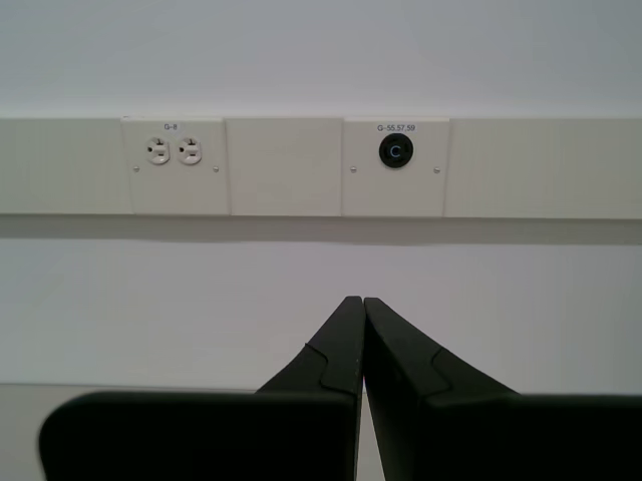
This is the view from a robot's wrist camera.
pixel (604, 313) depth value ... 55.9 cm
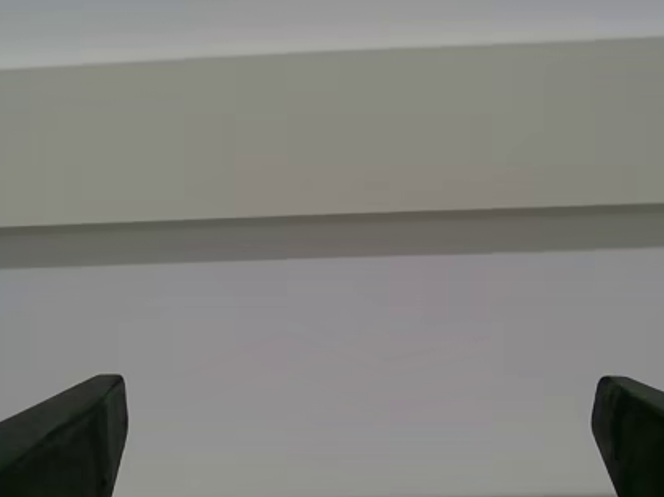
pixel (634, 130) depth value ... 47.1 cm
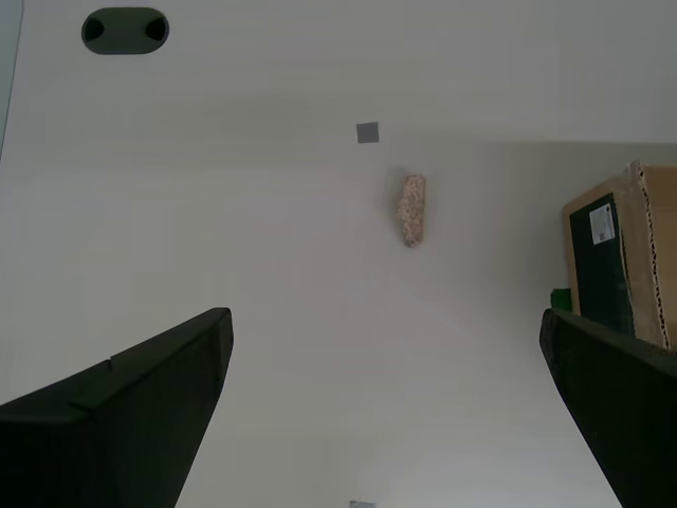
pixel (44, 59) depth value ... 46.5 cm
